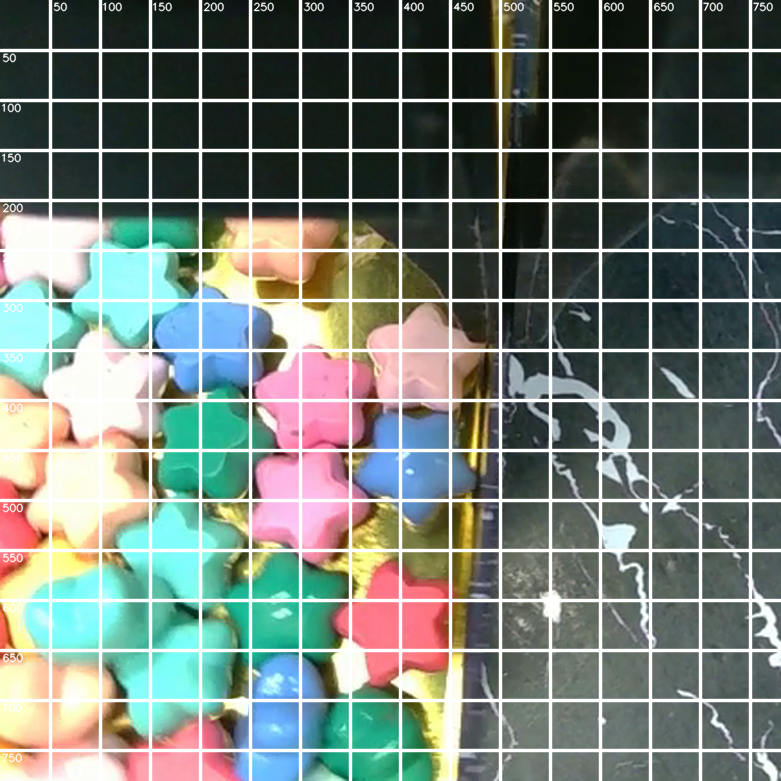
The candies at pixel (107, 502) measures 2.3 cm across.
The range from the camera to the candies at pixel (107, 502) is 14.9 cm.
